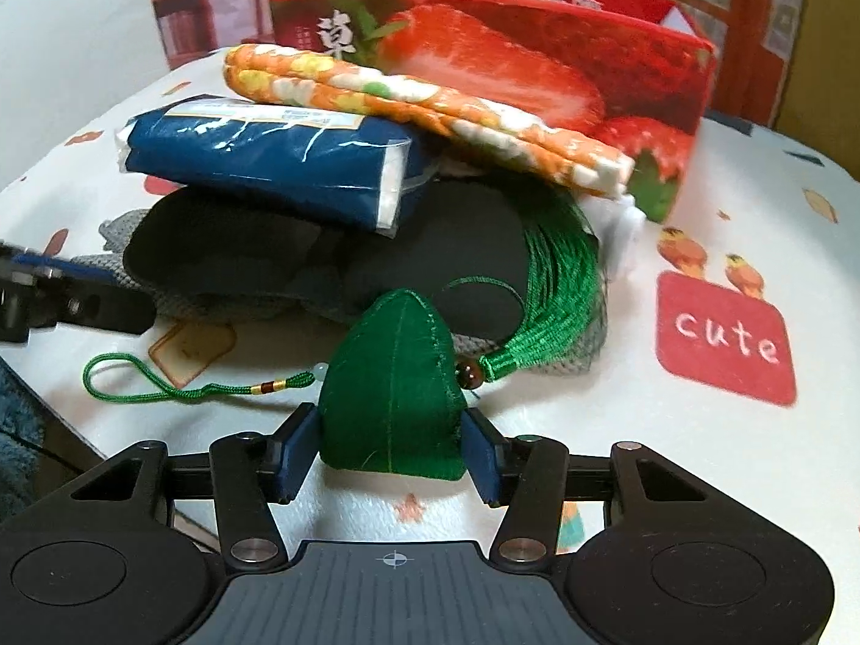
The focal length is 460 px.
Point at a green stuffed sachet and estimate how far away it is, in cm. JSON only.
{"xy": [392, 402], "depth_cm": 14.3}
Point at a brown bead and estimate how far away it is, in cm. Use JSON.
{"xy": [476, 377], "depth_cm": 17.7}
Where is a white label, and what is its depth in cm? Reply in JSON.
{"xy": [209, 107], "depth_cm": 17.7}
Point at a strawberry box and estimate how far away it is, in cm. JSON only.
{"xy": [609, 61], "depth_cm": 21.0}
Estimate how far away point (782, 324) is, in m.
0.204
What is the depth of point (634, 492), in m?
0.068
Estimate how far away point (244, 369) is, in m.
0.215
